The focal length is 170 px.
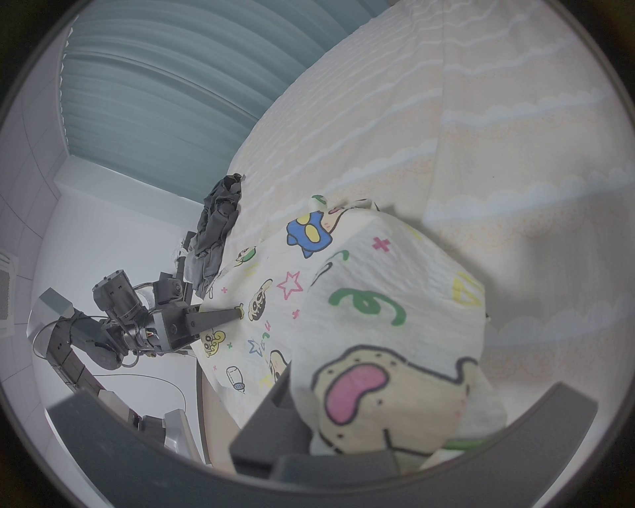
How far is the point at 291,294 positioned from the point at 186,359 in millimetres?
2747

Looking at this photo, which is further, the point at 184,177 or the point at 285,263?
the point at 184,177

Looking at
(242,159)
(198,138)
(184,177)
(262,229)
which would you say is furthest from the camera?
(184,177)

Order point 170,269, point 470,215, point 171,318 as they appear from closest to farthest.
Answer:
point 470,215, point 171,318, point 170,269

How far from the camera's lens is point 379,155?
15.1 cm

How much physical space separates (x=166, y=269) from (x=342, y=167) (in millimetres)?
2631

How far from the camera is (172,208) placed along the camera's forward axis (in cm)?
188.4

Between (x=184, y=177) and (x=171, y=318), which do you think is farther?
(x=184, y=177)

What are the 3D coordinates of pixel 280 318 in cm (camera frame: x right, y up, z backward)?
(-3.2, -5.6, -14.4)

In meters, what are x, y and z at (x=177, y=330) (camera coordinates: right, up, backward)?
(-0.159, -0.087, -0.153)

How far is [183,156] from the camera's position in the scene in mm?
1418

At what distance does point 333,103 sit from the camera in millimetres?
263

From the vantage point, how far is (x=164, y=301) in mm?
179

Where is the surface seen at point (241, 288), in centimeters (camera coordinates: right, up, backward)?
(-9.8, -4.4, -21.2)

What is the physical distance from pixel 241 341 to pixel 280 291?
0.362 feet

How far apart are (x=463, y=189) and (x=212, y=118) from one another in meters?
1.83

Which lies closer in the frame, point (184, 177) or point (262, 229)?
point (262, 229)

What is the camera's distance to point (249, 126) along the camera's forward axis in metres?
1.23

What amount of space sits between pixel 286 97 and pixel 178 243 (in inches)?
90.60

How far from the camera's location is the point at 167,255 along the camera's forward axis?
186.6 cm

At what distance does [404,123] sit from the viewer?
0.445 ft

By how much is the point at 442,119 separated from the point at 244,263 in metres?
0.26

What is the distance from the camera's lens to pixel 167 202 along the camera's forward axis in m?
1.83
